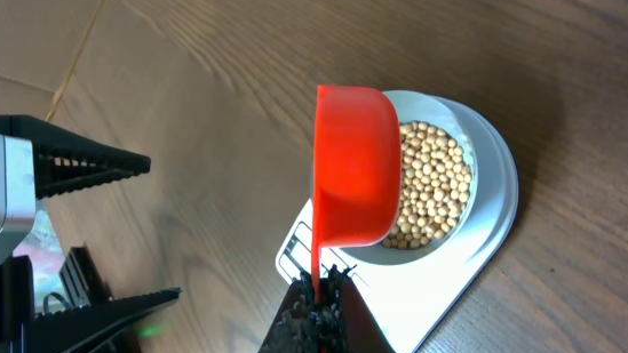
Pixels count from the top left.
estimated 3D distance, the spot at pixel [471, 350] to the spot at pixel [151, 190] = 18.5 inches
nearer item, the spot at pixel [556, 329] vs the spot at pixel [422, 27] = the spot at pixel [556, 329]
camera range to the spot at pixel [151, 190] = 21.8 inches
